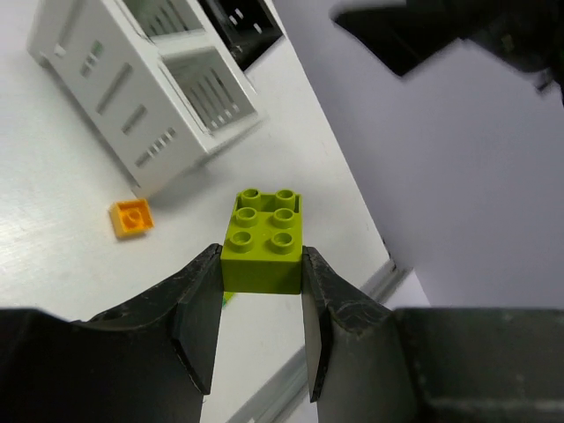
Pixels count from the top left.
Q: If a divider were set up midway between the orange brick at (x=132, y=218) and the lime brick at (x=262, y=236), which compartment would the lime brick at (x=262, y=236) end up in, from the camera's view: right or left?
A: Right
Q: Is there more horizontal room between the orange brick at (x=132, y=218) and the left edge of the photo than between it and the right edge?
A: No
Q: Consider two claims. First: the lime brick at (x=262, y=236) is farther from the lens than the orange brick at (x=132, y=218). Second: the orange brick at (x=132, y=218) is farther from the lens than the lime brick at (x=262, y=236). Which one is wrong, the second claim or the first claim?
A: The first claim
